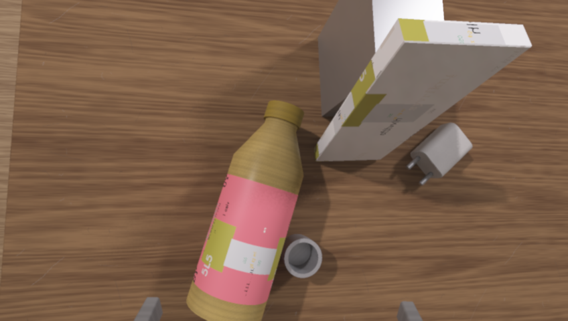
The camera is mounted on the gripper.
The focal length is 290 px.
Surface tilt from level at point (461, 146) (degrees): 0
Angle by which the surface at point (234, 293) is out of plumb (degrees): 88
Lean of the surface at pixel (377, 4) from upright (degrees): 90
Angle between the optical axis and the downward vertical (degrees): 10
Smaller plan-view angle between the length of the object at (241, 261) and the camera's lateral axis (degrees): 73
